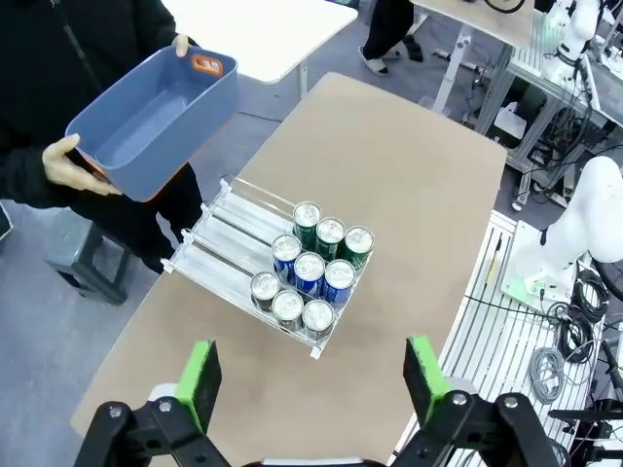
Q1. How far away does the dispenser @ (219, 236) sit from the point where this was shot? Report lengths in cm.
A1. About 75.3 cm from the camera.

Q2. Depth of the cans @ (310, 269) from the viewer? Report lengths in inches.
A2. The cans @ (310, 269) sits about 22.8 in away.

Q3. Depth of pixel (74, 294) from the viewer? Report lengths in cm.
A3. Somewhere near 157.5 cm.

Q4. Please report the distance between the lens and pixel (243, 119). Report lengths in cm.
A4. 216.9 cm.

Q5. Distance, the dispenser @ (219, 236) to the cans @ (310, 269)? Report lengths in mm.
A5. Best guess: 271 mm.

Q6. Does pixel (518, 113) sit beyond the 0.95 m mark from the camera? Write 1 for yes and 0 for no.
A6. 1

